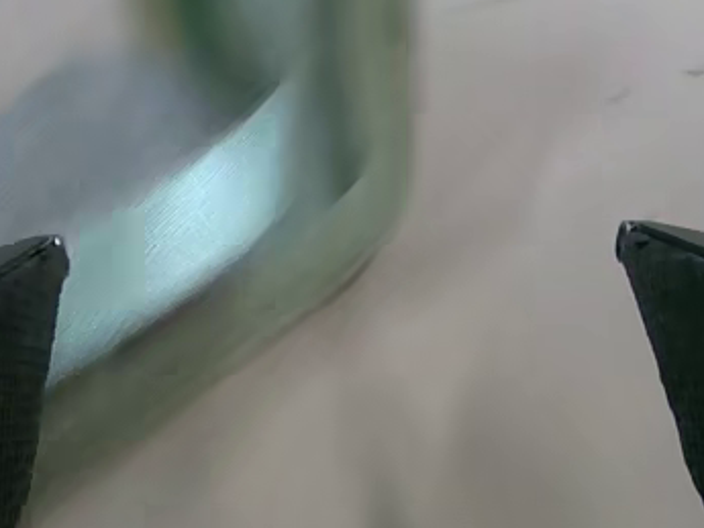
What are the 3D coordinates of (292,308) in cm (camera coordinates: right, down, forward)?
(-1.6, 1.1, 21.0)

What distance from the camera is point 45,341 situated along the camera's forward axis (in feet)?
0.30

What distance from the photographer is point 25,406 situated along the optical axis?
0.09 m

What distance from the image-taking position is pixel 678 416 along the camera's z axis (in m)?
0.09

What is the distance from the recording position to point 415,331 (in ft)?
0.69

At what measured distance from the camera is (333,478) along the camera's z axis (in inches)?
6.87

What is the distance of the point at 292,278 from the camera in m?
0.21

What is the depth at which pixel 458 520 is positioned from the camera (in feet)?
0.54

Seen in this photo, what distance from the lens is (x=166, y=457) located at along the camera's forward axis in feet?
0.58

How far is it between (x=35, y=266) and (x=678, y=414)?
7.4 cm

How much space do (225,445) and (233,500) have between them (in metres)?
0.01

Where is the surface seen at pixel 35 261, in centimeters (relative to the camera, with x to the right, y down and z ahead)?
(-3.6, 0.0, 9.0)

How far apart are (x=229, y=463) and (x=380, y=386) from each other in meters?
0.04

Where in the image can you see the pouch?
(237, 29)

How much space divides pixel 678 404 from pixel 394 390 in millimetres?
105
